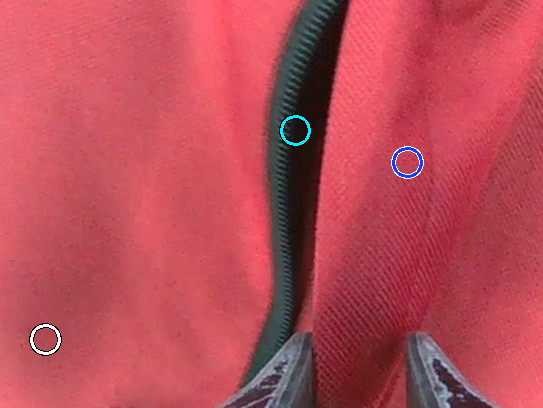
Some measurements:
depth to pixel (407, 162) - 14.4 cm
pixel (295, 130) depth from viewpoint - 15.5 cm
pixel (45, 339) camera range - 19.2 cm
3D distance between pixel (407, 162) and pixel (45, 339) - 11.6 cm
